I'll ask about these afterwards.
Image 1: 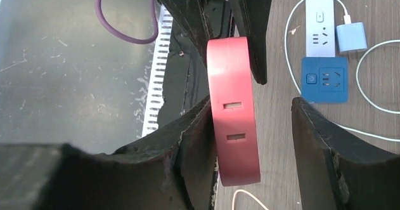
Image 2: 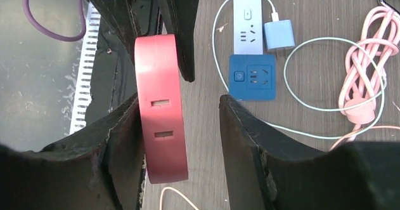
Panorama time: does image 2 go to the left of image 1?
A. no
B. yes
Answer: A
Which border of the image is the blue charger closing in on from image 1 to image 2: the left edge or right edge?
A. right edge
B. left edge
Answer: B
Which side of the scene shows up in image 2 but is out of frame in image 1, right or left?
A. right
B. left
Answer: A
